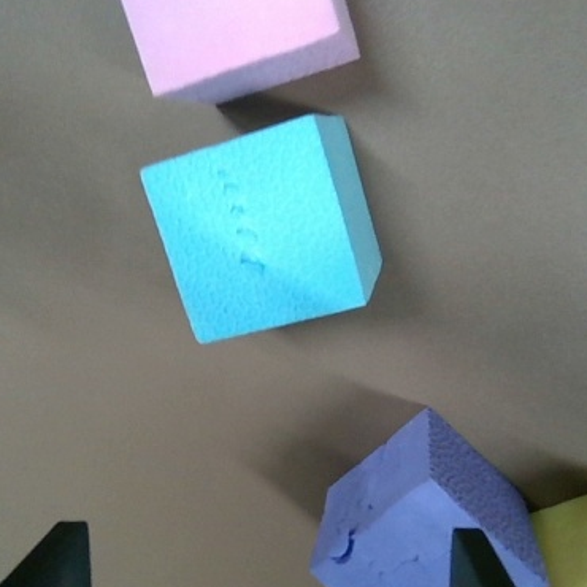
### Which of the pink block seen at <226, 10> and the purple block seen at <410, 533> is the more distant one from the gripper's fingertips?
pink block

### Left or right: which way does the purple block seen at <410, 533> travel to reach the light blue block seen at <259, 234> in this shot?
left

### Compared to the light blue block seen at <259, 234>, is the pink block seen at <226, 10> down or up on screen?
up

